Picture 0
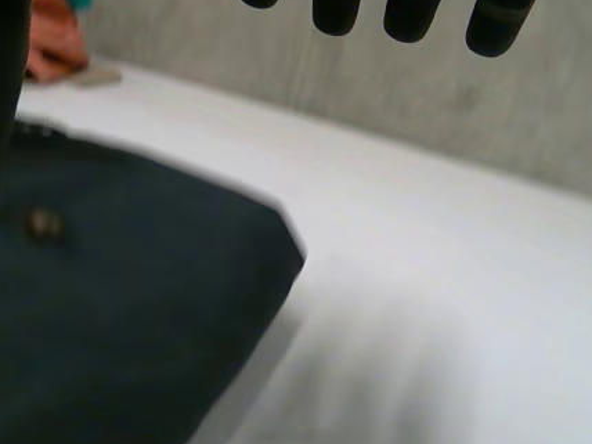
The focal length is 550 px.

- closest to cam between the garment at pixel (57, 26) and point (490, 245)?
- point (490, 245)
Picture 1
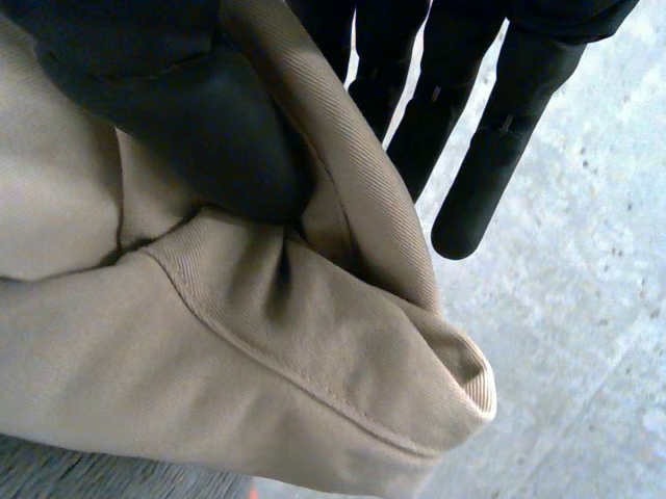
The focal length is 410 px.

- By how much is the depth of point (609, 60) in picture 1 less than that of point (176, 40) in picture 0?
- 19.1 centimetres
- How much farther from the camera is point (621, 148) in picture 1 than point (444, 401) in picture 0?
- 32.6 centimetres
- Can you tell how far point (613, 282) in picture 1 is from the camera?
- roughly 62.8 centimetres
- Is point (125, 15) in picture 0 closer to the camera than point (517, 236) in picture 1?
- no
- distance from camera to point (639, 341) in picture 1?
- roughly 64.4 centimetres
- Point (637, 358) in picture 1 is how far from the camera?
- roughly 64.8 centimetres
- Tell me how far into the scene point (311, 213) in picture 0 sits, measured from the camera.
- roughly 43.8 centimetres
